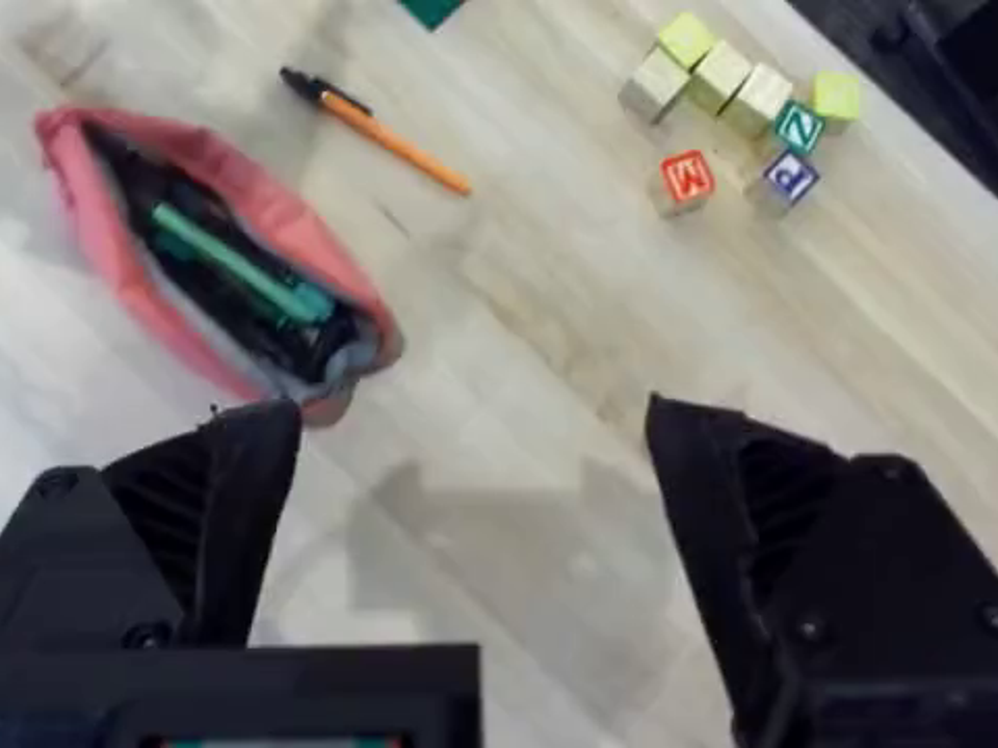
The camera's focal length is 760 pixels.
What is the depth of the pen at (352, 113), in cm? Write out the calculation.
Real size ≈ 14.5 cm
Edges: (284, 69), (471, 189)
Size in pixels = sqrt((471 - 284)^2 + (189 - 69)^2) = 222 px
Distance = focal length * real size / size in pixels = 760 * 14.5 / 222 = 49.6 cm
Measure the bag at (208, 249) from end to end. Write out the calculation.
Real size ≈ 21.2 cm
Edges: (67, 108), (351, 392)
Size in pixels = sqrt((351 - 67)^2 + (392 - 108)^2) = 402 px
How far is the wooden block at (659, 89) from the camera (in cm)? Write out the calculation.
Real size ≈ 3.3 cm
Edges: (635, 71), (674, 101)
Size in pixels = sqrt((674 - 635)^2 + (101 - 71)^2) = 49 px
Distance = focal length * real size / size in pixels = 760 * 3.3 / 49 = 51.2 cm
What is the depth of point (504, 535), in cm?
47.9
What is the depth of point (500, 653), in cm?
46.9
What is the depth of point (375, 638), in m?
0.464
